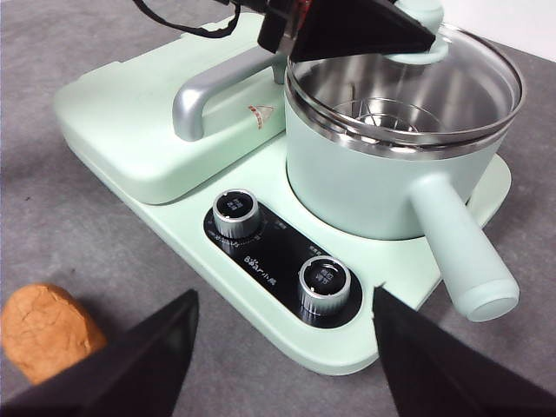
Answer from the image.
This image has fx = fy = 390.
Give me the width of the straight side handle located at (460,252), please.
~3.0 centimetres
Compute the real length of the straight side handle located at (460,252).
~8.7 centimetres
